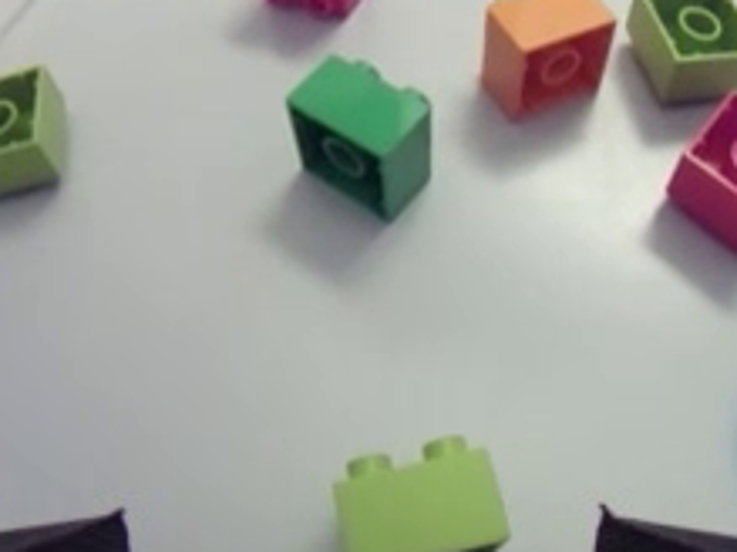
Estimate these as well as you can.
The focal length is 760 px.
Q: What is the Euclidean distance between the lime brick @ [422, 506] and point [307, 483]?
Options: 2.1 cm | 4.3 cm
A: 4.3 cm
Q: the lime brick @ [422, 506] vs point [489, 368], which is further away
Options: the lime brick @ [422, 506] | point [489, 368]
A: point [489, 368]
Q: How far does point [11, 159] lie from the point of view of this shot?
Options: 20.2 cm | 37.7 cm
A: 20.2 cm
